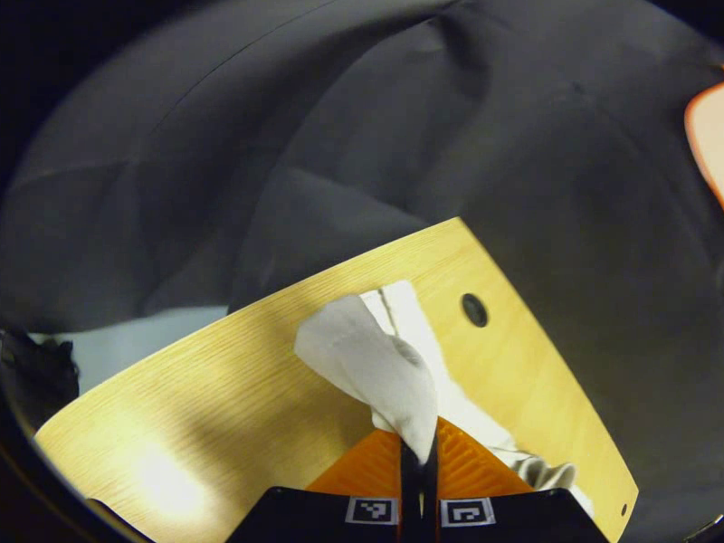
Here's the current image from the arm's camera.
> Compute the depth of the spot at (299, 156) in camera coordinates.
42.6 centimetres
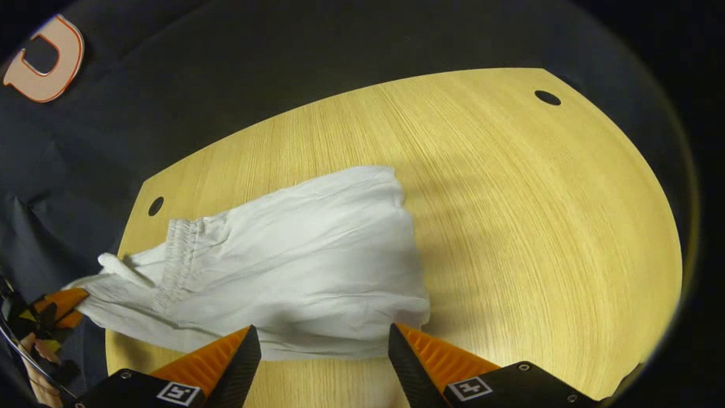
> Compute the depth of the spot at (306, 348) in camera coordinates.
18.7 centimetres
